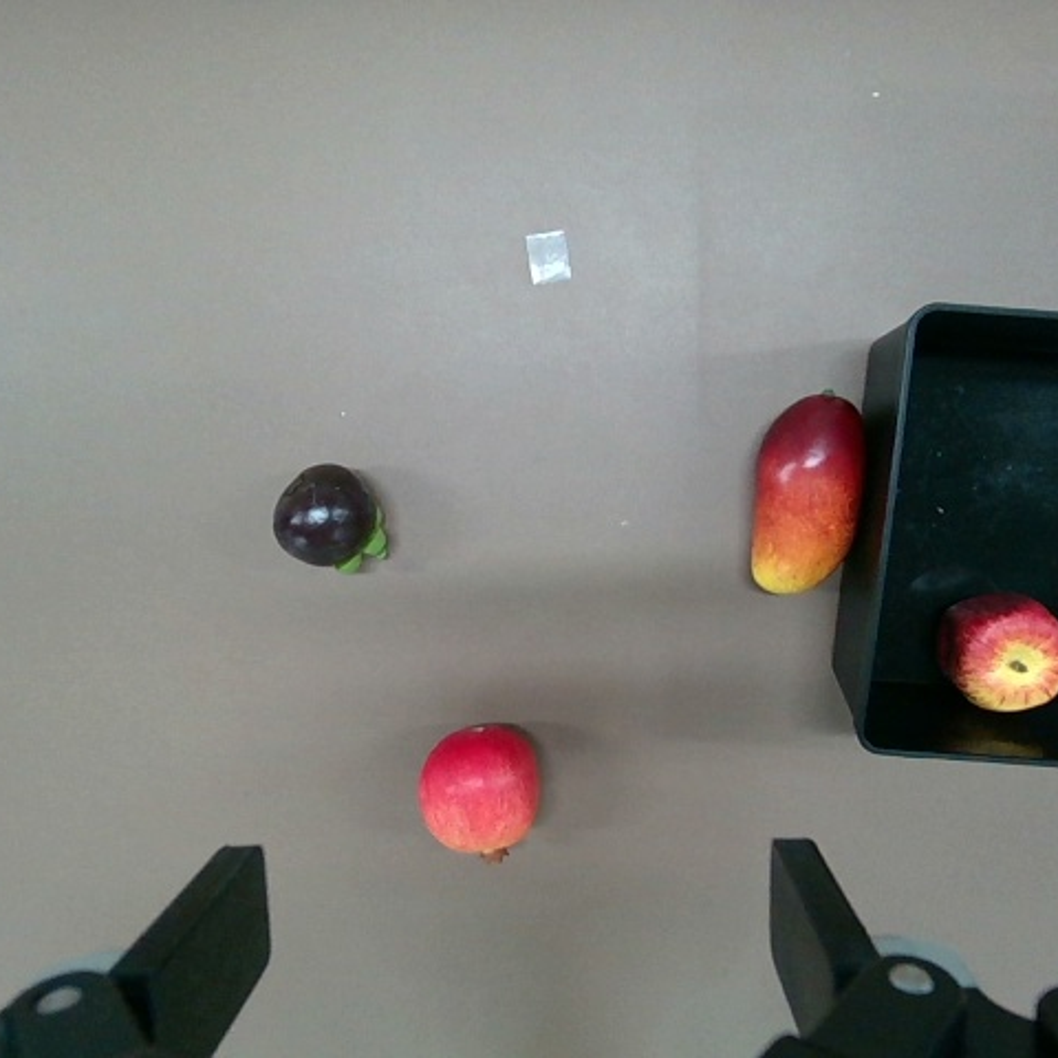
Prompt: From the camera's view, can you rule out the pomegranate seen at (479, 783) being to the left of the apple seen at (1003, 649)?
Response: No.

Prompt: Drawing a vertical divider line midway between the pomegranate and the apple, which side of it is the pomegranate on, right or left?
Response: Left.

